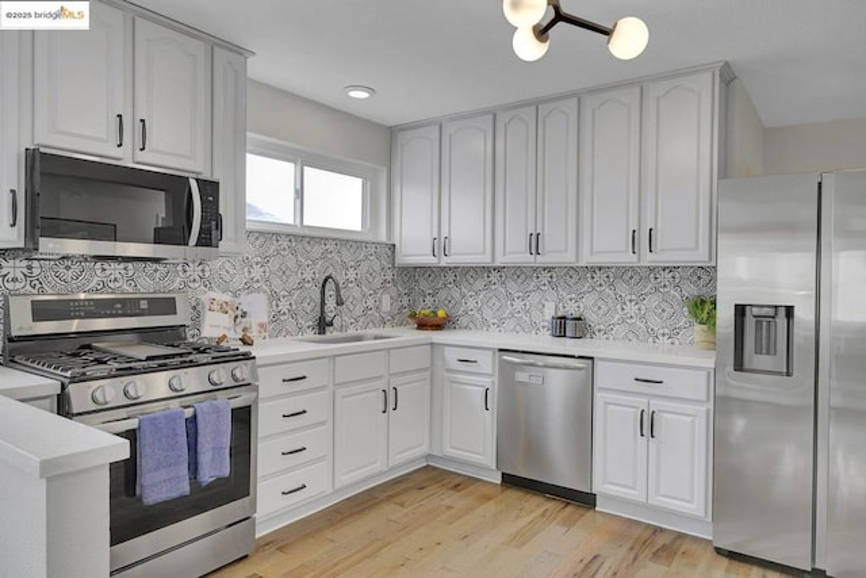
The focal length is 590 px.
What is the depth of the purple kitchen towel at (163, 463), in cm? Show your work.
Edges: (160, 411), (164, 501)
Real span ≈ 33.4 cm
Span in the image = sqrt((164 - 160)^2 + (501 - 411)^2) = 90 px
Distance = focal length * real span / span in the image = 590 * 33.4 / 90 = 219.0 cm
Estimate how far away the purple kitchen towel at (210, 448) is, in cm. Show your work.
Edges: (210, 400), (212, 481)
Real span ≈ 32.1 cm
Span in the image = sqrt((212 - 210)^2 + (481 - 400)^2) = 81 px
Distance = focal length * real span / span in the image = 590 * 32.1 / 81 = 233.8 cm
